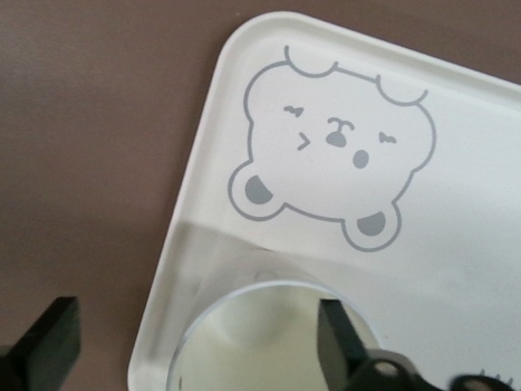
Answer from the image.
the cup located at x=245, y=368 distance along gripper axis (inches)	1.4
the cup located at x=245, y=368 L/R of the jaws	right
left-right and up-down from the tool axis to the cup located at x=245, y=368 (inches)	0.8 to the right, 1.5 down
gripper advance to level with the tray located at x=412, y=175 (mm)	67
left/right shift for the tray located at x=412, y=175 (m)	0.108 to the right
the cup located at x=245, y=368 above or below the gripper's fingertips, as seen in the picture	below
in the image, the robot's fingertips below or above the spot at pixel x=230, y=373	above
